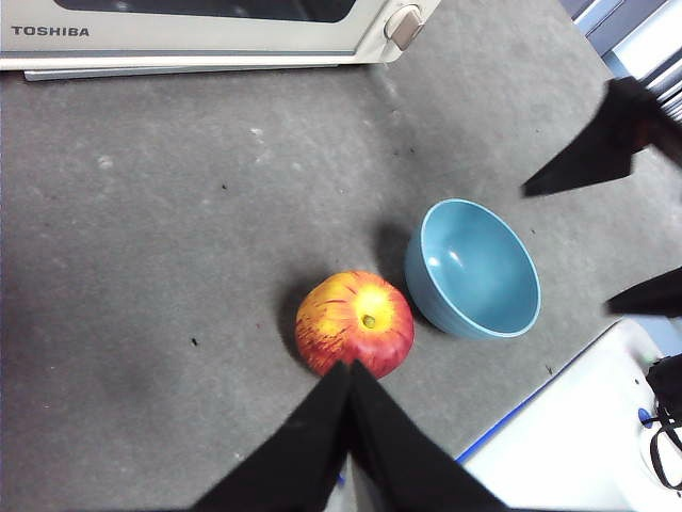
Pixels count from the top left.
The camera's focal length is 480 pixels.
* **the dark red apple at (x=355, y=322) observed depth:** 30.2 cm.
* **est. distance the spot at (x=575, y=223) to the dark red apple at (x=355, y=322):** 42.3 cm.
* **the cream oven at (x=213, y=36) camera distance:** 36.4 cm.
